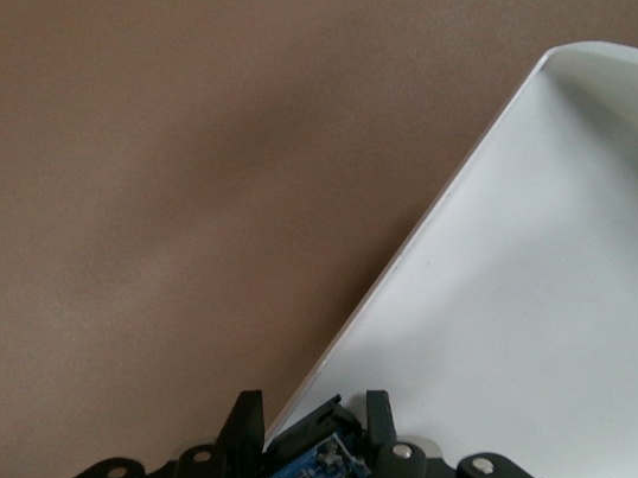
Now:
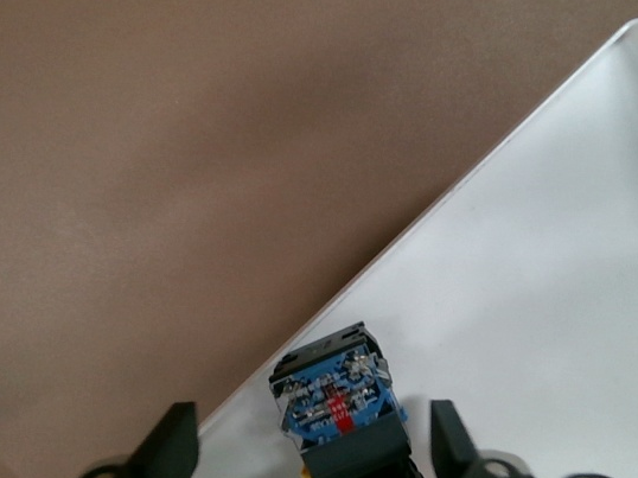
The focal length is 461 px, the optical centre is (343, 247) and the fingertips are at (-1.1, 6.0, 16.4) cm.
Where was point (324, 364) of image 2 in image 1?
[299, 461]
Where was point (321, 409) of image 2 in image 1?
out of view
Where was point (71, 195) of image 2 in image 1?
[51, 285]
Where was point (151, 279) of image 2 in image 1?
[145, 354]
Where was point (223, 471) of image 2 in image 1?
out of view
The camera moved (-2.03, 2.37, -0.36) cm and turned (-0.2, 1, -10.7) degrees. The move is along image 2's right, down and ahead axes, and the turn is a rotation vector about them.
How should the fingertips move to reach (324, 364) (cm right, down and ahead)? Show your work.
Same point in image 1: (299, 461)
Lens distortion: small
Without the rotation = (299, 461) rotated by (0.2, -1, 10.7) degrees = (252, 447)
Disparity in y = 447 - 364 = 83 px
Pixels from centre = 447 - 247 = 200 px
Depth = (focal length * move down - pixels from centre * move ahead) / disparity = (461 * 2.37 - 200 * (-0.36)) / 83 = (1092.57 - (-72)) / 83 = 1164.57 / 83 = 14.0 cm
Right of the camera = (x - centre x) * depth / focal length = (324 - 343) * 14.0 / 461 = -0.6 cm
Down from the camera = (y - centre y) * depth / focal length = (364 - 247) * 14.0 / 461 = 3.6 cm
Offset = (right, down, depth) - fingertips = (-0.6, 3.6, 14.0) - (-1.1, 6.0, 16.4) = (0.5, -2.4, -2.4) cm
Between the fingers? no
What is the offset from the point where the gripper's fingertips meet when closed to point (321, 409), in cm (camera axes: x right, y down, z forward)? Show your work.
Same point in image 1: out of view, so can't triangulate
Depth by eye: about 14.0 cm
Right of the camera = (x - centre x) * depth / focal length = (321 - 343) * 14.0 / 461 = -0.7 cm
Down from the camera = (y - centre y) * depth / focal length = (409 - 247) * 14.0 / 461 = 4.9 cm
Offset = (right, down, depth) - fingertips = (-0.7, 4.9, 14.0) - (-1.1, 6.0, 16.4) = (0.4, -1.1, -2.4) cm
Between the fingers? maybe
